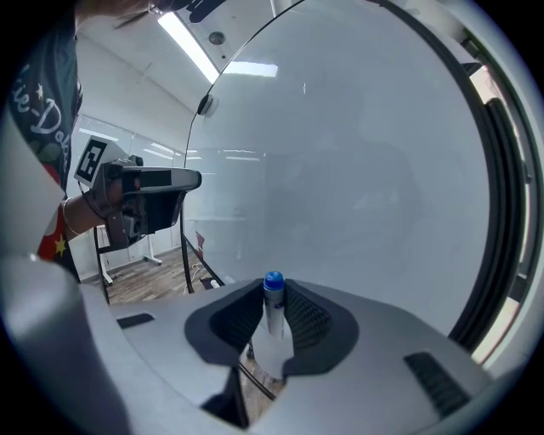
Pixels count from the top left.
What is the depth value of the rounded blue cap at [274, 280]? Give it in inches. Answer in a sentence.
From where the picture was taken, the rounded blue cap at [274, 280] is about 3.8 in away.
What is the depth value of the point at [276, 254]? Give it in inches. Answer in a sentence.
From where the picture was taken, the point at [276, 254] is about 7.0 in away.
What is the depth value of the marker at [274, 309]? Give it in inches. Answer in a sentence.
From where the picture was taken, the marker at [274, 309] is about 3.9 in away.
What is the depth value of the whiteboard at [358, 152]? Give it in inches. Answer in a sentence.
From where the picture was taken, the whiteboard at [358, 152] is about 3.9 in away.
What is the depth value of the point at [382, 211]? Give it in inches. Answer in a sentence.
From where the picture was taken, the point at [382, 211] is about 3.5 in away.
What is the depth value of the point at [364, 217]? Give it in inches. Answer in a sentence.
From where the picture was taken, the point at [364, 217] is about 3.9 in away.
